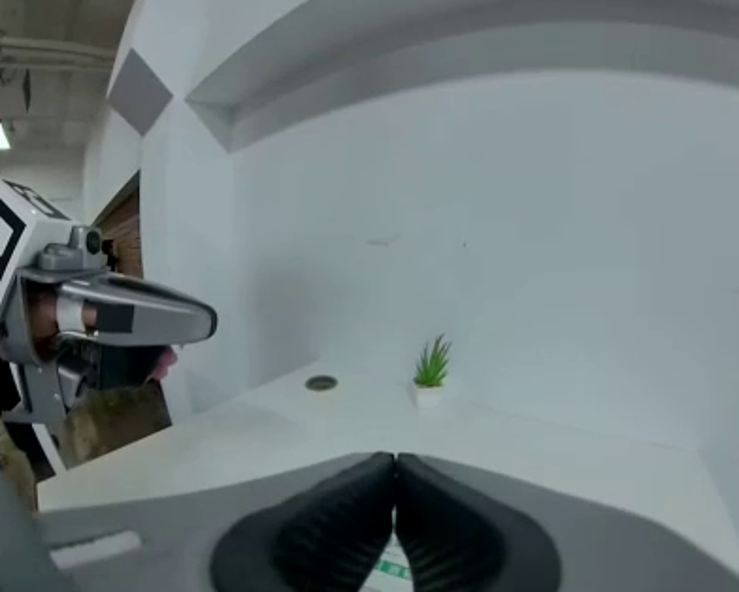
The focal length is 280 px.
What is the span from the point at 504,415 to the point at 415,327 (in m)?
0.231

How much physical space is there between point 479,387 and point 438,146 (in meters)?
0.438

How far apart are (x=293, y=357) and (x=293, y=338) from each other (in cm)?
5.7

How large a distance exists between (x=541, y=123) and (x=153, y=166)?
43.21 inches

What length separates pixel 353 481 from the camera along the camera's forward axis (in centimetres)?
8.7

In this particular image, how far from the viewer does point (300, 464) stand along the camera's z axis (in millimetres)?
350

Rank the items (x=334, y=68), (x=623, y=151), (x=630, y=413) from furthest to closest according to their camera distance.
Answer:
(x=334, y=68), (x=630, y=413), (x=623, y=151)

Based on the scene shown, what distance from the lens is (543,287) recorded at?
39.3 centimetres

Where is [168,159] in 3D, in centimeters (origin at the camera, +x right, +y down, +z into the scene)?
(-59.0, -40.3, 71.0)

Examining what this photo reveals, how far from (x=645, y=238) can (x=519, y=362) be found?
27.6 centimetres

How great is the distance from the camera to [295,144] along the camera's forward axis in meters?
0.663

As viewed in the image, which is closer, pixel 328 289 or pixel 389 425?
pixel 389 425

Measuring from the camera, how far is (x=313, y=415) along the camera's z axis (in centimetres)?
46.7

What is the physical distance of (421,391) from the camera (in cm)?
46.9

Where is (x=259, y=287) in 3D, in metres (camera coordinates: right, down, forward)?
(-0.328, -0.027, 0.826)

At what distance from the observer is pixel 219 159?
82.8 cm

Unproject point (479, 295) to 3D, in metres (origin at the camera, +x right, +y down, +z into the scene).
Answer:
(0.185, -0.003, 0.455)

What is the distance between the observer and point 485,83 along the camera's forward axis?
15.45 inches

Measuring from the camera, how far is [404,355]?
56.0cm

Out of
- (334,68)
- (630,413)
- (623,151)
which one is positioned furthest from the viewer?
(334,68)

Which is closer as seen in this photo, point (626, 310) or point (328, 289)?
point (626, 310)

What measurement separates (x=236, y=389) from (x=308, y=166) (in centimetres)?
80.4

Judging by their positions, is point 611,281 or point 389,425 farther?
point 389,425
